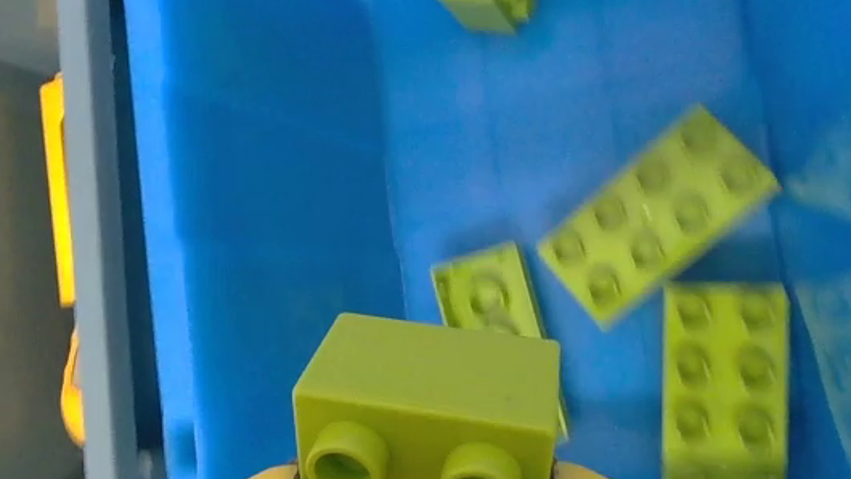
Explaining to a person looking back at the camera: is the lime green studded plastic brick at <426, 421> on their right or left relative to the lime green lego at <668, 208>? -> right
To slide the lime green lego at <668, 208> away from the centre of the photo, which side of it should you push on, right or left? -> left
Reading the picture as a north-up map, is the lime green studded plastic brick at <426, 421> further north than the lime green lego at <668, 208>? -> no
